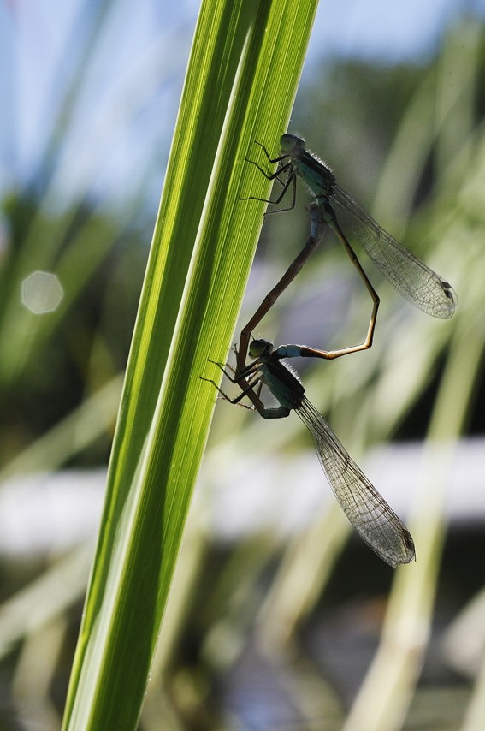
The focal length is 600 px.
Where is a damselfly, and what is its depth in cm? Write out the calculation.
Position in the image: (328, 451)
Edges: (249, 348), (408, 562)
Size in the image = √((408 − 249)² + (562 − 348)²) = 267 px
Physical size ≈ 2.4 cm
Depth = focal length × physical size ÷ size in the image = 600 × 2.4 ÷ 267 = 5.4 cm
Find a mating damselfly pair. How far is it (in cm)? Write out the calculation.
Position in the image: (290, 384)
Edges: (300, 138), (379, 555)
Size in the image = √((379 − 300)² + (555 − 138)²) = 424 px
Physical size ≈ 3.8 cm
Depth = focal length × physical size ÷ size in the image = 600 × 3.8 ÷ 424 = 5.4 cm
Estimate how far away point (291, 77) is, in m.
0.03
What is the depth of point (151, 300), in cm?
3.1
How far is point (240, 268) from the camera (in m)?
0.03
